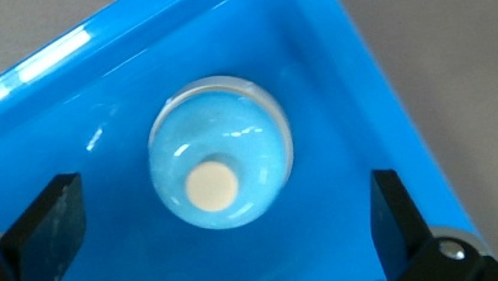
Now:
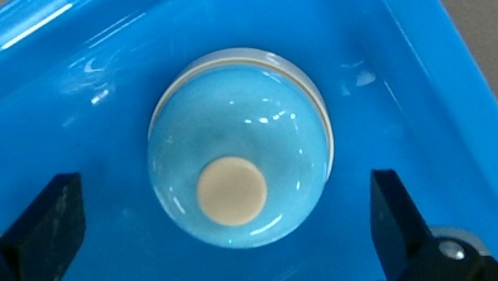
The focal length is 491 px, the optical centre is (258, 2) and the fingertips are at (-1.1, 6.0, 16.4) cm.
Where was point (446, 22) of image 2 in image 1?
[369, 58]
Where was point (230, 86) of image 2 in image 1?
[210, 108]
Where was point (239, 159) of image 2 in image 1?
[216, 163]
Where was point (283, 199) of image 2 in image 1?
[252, 191]
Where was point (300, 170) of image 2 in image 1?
[264, 169]
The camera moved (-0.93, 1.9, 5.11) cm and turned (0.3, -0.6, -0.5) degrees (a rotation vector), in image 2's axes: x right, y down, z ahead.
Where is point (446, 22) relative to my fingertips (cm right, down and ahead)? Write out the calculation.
Match in image 1: (369, 58)
Lens distortion: small
Corrected for the turn = (369, 58) rotated by (-0.3, 0.6, 0.5) degrees = (374, 62)
Shift in x = 374 - 446 = -72 px
Pixels from centre = 374 - 258 = 116 px
Depth = (focal length × move right - pixels from centre × move ahead) / shift = (491 × (-0.93) - 116 × 5.11) / (-72) = (-456.63 - 592.76) / (-72) = -1049.39 / (-72) = 14.6 cm
Right of the camera = (x - centre x) × depth / focal length = (446 - 258) × 14.6 / 491 = 5.6 cm
Down from the camera = (y - centre y) × depth / focal length = (22 - 2) × 14.6 / 491 = 0.6 cm
From the fingertips = (right, down, depth) - fingertips = (5.6, 0.6, 14.6) - (-1.1, 6.0, 16.4) = (6.7, -5.4, -1.8) cm
Would closing now pinch that exact spot? no
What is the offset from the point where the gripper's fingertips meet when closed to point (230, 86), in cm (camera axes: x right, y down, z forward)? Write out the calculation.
Match in image 1: (210, 108)
Lens distortion: small
Corrected for the turn = (210, 108) rotated by (-0.3, 0.6, 0.5) degrees = (214, 110)
Shift in y = 110 - 86 = 24 px
Pixels from centre = 110 - 2 = 108 px
Depth = (focal length × move down - pixels from centre × move ahead) / shift = (491 × 1.9 - 108 × 5.11) / 24 = (932.9 - 551.88) / 24 = 381.02 / 24 = 15.9 cm
Right of the camera = (x - centre x) × depth / focal length = (230 - 258) × 15.9 / 491 = -0.9 cm
Down from the camera = (y - centre y) × depth / focal length = (86 - 2) × 15.9 / 491 = 2.7 cm
From the fingertips = (right, down, depth) - fingertips = (-0.9, 2.7, 15.9) - (-1.1, 6.0, 16.4) = (0.2, -3.3, -0.5) cm
Would closing now pinch that exact spot? no
